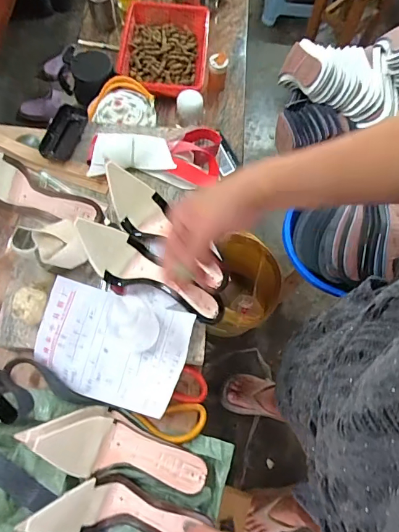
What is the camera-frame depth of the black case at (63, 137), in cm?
66.3
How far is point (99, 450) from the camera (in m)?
0.478
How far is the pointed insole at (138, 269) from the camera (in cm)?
54.8
